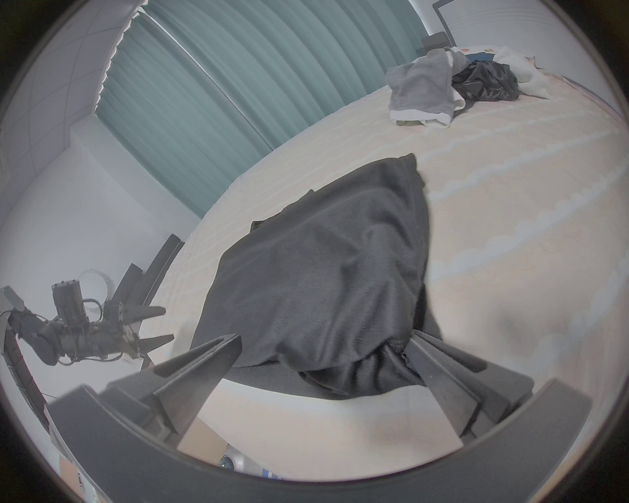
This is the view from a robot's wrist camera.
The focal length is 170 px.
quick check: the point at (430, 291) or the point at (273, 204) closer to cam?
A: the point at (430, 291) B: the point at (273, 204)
A
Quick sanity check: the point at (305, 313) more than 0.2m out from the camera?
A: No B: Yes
A
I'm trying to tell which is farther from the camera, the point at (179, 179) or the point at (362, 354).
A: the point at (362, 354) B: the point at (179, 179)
B
